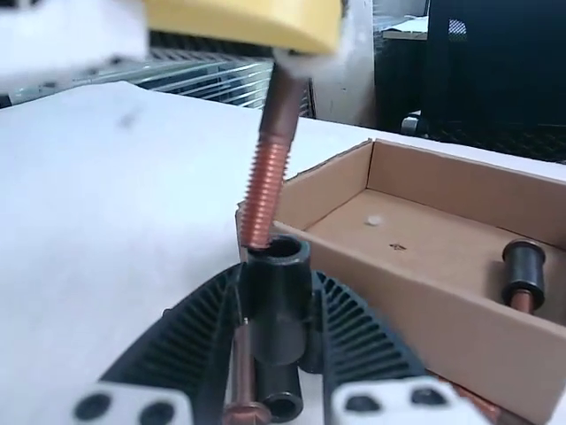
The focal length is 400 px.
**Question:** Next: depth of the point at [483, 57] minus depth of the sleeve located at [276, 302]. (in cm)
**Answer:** About 51.5 cm.

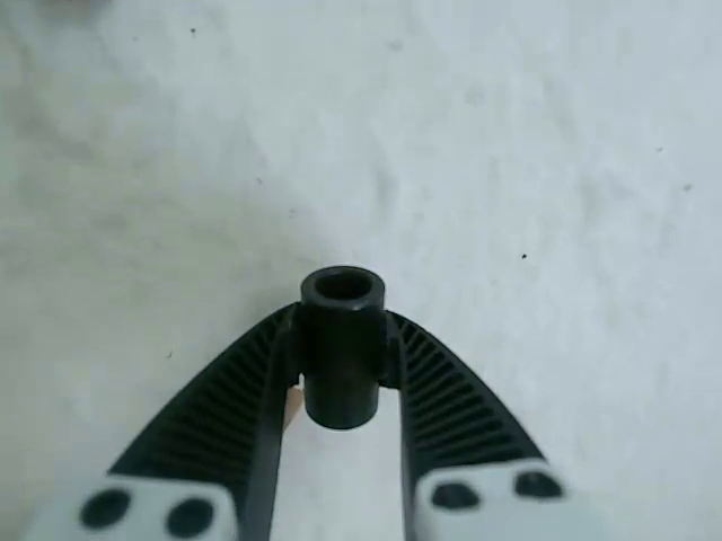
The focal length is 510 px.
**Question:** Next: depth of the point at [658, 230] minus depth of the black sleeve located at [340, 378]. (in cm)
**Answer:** About 3.1 cm.

